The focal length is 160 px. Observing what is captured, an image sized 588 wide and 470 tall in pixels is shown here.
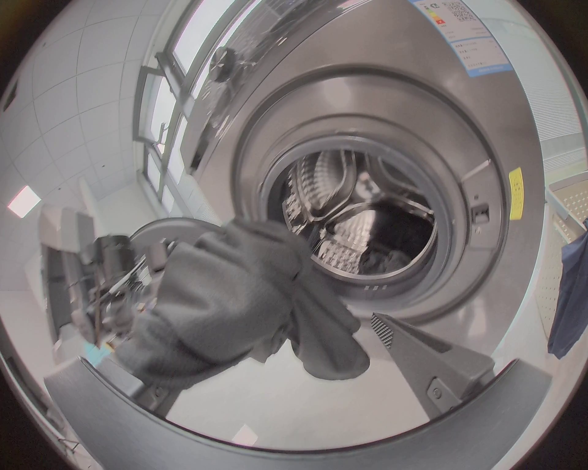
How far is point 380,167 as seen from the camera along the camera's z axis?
374 millimetres

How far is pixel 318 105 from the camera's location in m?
0.146

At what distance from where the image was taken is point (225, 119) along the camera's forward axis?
0.205 metres

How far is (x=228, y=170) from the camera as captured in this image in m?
0.272

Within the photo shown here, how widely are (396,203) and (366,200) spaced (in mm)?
90

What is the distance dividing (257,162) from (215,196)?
6.31 inches

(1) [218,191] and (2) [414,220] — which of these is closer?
(1) [218,191]

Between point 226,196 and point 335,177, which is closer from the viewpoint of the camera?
point 226,196

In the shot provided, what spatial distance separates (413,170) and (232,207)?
0.322 m

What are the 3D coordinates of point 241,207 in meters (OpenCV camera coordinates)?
(-0.111, -0.058, 0.324)

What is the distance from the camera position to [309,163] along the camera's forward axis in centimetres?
49.1

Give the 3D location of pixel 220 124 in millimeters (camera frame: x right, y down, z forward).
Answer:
(-120, -181, 214)

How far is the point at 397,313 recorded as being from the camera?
26.5 centimetres

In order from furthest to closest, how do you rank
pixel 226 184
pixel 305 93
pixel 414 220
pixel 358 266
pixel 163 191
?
pixel 163 191
pixel 358 266
pixel 414 220
pixel 226 184
pixel 305 93

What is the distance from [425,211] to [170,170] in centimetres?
309.9

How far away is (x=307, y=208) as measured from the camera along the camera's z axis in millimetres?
595

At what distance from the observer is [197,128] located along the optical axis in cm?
24.1

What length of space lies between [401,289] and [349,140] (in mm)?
259

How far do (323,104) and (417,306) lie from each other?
346 mm

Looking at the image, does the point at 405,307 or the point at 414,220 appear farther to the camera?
the point at 414,220

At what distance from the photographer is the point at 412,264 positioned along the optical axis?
26.0 centimetres

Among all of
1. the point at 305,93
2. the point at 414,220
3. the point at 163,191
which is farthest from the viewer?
the point at 163,191

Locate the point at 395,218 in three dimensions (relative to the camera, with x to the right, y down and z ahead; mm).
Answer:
(312, -51, 439)
